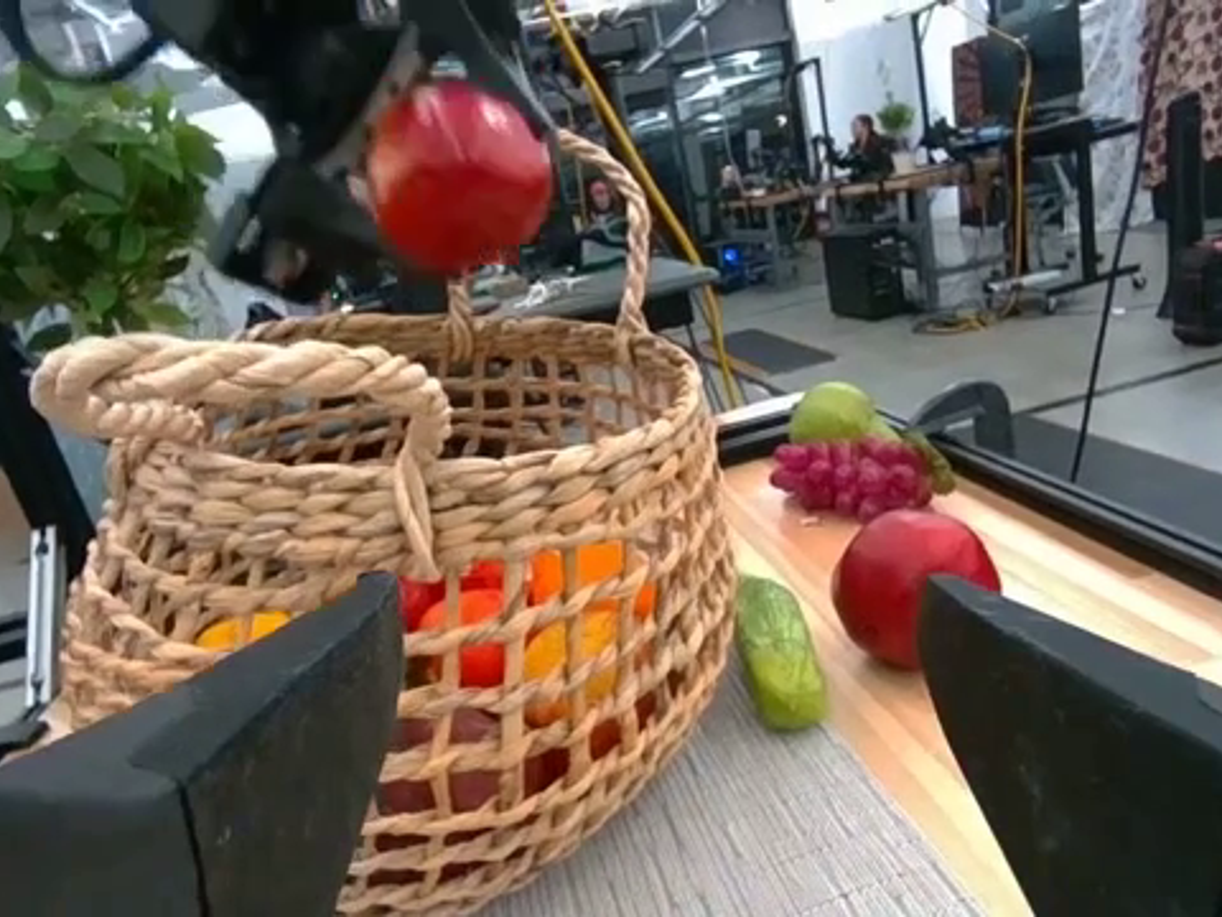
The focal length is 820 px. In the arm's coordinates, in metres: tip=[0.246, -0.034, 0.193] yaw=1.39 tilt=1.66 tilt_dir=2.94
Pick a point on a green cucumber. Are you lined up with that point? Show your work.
Green cucumber: at (777, 648)
Where the gripper would land, going straight down: below the image
Gap right in the image: about 0.046 m
Gap up in the image: about 0.268 m
Image right, in the arm's axes = (cos(yaw), sin(yaw)) = (cos(1.39), sin(1.39)) = (0.180, 0.984)
Image up, in the arm's axes = (-sin(yaw), cos(yaw)) = (-0.984, 0.180)
Move = gap right * image right + gap up * image up = 0.046 * (0.180, 0.984) + 0.268 * (-0.984, 0.180) = (-0.255, 0.094) m
New position = tip + move = (0.246, -0.034) + (-0.255, 0.094) = (-0.009, 0.060) m
Distance to move = sqrt((-0.255)^2 + 0.094^2) = 0.272 m
Lined up (within 0.02 m)? 0.272 >= 0.02, so no
